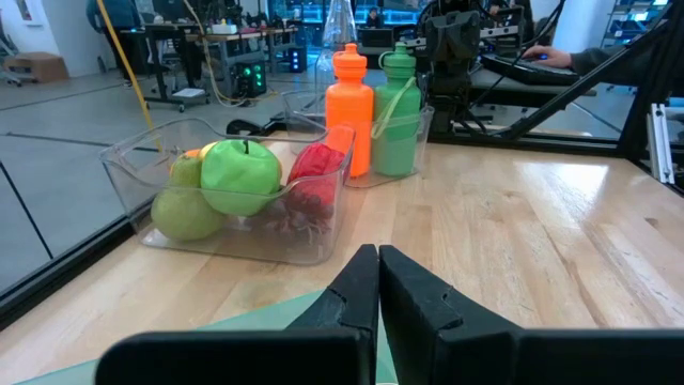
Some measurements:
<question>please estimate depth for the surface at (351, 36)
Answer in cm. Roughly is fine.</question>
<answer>54 centimetres.</answer>
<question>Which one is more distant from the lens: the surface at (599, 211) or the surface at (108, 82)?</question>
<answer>The surface at (108, 82).</answer>
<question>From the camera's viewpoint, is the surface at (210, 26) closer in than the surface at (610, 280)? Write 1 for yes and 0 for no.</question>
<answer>0</answer>
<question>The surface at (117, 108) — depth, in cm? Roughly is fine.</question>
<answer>416 centimetres.</answer>
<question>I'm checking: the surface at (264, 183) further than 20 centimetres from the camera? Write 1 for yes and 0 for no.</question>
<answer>1</answer>
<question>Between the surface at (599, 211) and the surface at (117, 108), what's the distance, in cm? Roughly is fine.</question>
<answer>495 centimetres.</answer>
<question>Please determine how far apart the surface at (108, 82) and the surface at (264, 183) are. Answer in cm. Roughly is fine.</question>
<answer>624 centimetres.</answer>
